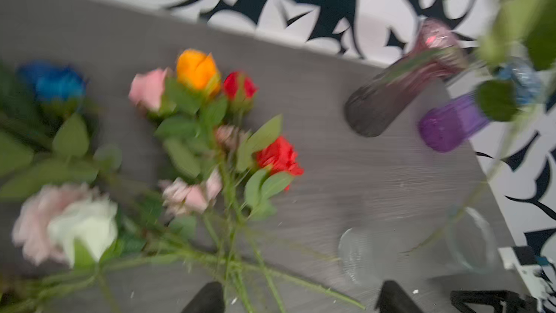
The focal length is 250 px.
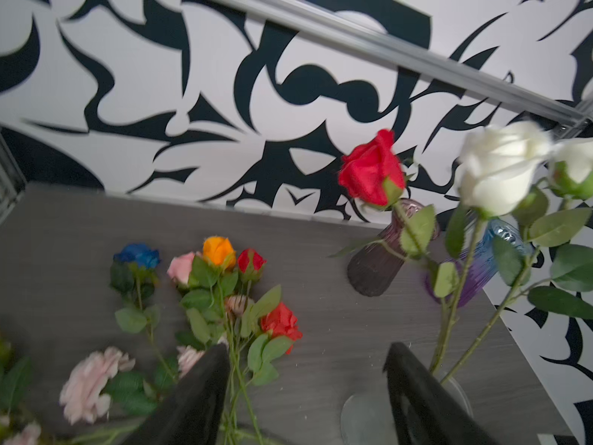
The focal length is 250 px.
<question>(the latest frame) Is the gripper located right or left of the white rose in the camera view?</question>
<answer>Left.</answer>
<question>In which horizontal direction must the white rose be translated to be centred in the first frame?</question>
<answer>Right.</answer>
